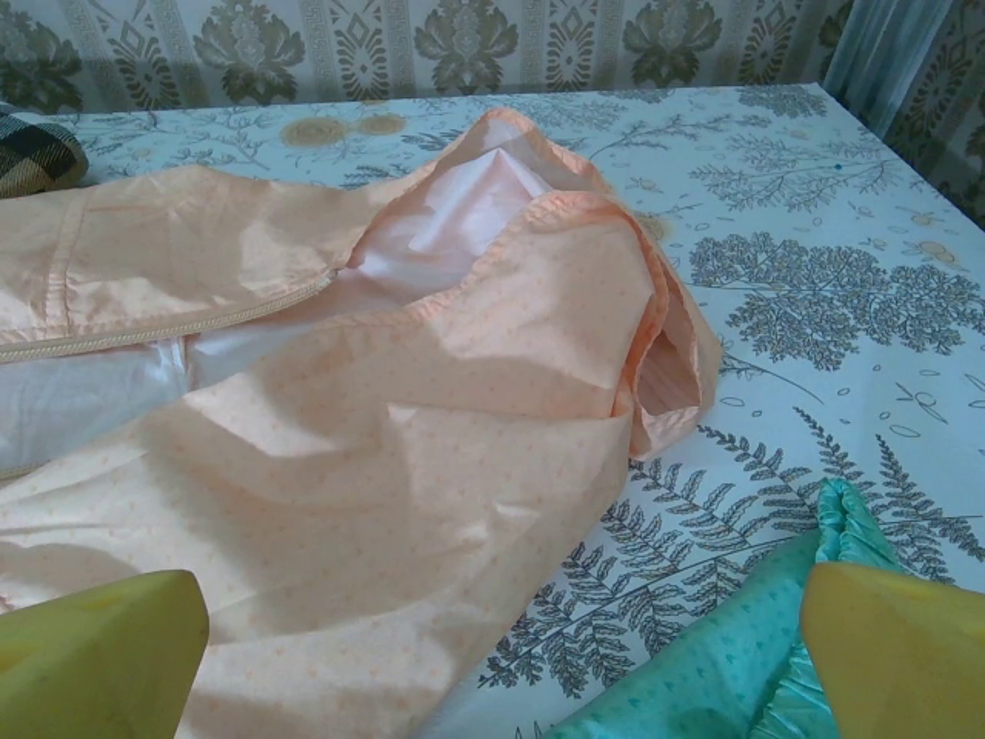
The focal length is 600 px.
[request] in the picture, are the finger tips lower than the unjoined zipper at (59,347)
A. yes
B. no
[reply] A
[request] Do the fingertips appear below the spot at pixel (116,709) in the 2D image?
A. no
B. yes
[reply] A
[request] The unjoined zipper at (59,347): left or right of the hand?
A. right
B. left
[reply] B
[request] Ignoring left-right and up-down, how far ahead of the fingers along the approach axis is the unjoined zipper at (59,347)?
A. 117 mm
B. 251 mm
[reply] A
